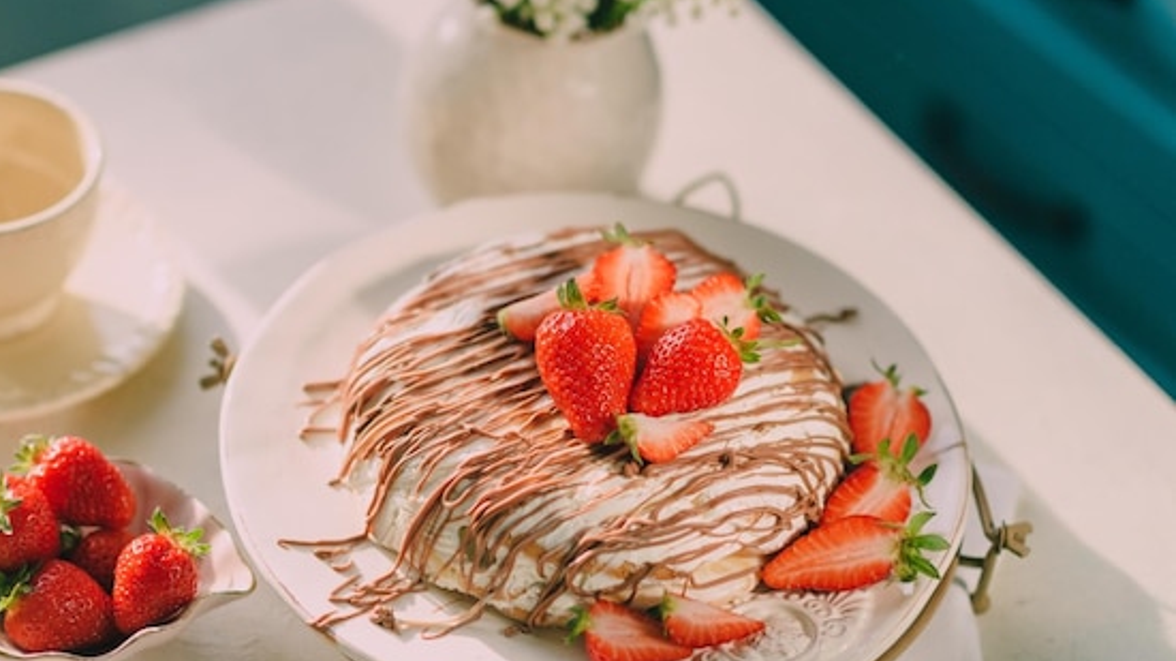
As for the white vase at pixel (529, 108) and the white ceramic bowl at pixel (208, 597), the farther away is the white vase.
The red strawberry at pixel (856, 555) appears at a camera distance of 88.2 cm.
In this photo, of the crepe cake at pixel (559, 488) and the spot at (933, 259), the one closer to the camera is the crepe cake at pixel (559, 488).
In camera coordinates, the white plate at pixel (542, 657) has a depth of 86.9 cm.
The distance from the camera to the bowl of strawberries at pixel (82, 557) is 90.8 cm.
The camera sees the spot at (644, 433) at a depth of 88.1 cm.
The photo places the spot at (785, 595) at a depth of 88.7 cm.
